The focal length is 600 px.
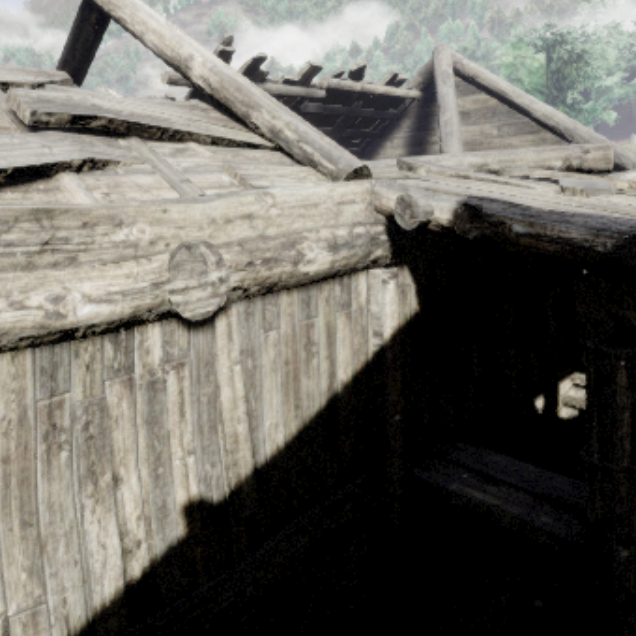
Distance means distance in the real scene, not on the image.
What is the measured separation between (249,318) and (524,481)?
3.34 meters

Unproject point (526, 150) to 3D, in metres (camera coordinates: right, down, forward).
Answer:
(2.95, -2.44, 8.83)

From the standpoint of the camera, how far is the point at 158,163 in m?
4.69

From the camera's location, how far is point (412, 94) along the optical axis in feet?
49.0

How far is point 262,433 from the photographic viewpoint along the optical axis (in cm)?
501

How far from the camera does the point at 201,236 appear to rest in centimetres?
438

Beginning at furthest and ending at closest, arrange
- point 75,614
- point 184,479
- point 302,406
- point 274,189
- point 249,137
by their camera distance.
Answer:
1. point 249,137
2. point 302,406
3. point 274,189
4. point 184,479
5. point 75,614

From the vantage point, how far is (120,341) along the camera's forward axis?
3.95 m

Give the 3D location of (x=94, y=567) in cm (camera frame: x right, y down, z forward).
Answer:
(-145, 158, 381)

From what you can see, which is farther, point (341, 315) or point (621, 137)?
point (621, 137)

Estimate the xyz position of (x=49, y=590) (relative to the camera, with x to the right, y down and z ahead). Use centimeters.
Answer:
(-169, 169, 369)

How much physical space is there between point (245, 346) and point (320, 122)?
35.3ft

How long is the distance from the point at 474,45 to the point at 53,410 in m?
79.1

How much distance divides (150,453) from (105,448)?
356 mm

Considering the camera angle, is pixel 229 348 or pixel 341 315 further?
pixel 341 315

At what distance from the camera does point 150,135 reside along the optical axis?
16.5 ft

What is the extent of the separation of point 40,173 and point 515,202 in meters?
3.83

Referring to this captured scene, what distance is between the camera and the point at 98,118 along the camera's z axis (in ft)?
15.0

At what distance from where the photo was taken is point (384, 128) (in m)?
16.1

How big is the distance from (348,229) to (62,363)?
9.45 feet

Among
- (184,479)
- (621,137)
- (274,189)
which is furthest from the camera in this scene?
(621,137)

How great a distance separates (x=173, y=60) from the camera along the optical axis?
6921 mm
